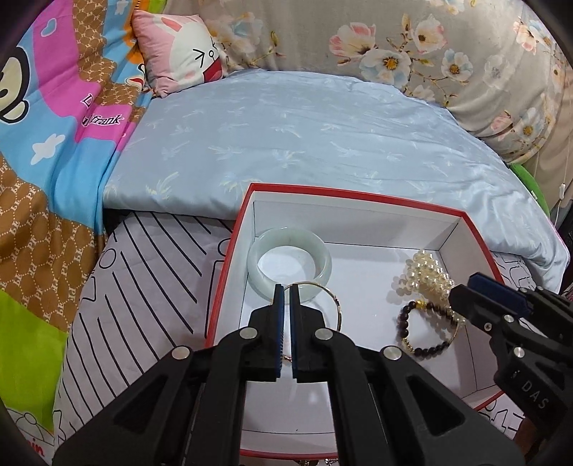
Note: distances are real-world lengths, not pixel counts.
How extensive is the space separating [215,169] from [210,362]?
21.0cm

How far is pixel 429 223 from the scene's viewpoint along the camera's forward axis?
195 millimetres

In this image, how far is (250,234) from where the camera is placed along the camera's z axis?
7.36 inches

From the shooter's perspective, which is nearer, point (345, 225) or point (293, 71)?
point (345, 225)

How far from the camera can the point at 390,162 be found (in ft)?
0.951

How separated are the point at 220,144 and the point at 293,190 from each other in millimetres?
157

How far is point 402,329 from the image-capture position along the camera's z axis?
0.155m

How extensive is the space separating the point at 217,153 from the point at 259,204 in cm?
11.7

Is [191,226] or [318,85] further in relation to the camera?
[318,85]

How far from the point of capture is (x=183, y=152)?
25.5 centimetres

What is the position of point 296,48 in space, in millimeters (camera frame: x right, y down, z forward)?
(40, -724, 645)

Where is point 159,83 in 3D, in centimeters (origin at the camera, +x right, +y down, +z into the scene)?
(-37.9, -44.5, 46.4)

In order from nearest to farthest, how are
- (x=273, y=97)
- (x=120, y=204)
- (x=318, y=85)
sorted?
(x=120, y=204) → (x=273, y=97) → (x=318, y=85)

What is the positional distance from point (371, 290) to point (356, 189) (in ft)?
0.368

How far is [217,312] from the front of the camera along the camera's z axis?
0.106 metres

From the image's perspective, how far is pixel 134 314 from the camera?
0.147 meters

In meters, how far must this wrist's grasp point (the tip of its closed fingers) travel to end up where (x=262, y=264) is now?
0.070

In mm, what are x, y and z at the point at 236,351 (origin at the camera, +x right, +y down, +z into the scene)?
(-17, 41, 67)

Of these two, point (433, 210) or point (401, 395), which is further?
point (433, 210)

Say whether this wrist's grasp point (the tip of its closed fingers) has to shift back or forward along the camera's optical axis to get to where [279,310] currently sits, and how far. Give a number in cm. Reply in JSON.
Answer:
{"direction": "back", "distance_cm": 3.3}

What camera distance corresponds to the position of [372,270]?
202 mm

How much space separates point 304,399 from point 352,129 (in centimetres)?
40.2

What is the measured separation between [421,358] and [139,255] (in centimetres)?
28.1

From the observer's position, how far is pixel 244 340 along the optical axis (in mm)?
73

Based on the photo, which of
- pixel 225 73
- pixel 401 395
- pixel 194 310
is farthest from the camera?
pixel 225 73

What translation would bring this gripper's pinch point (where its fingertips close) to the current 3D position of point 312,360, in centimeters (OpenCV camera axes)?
(0.9, 1.0, -6.3)

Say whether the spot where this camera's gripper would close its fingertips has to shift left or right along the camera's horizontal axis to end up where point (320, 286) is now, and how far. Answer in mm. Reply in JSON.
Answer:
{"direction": "right", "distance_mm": 27}
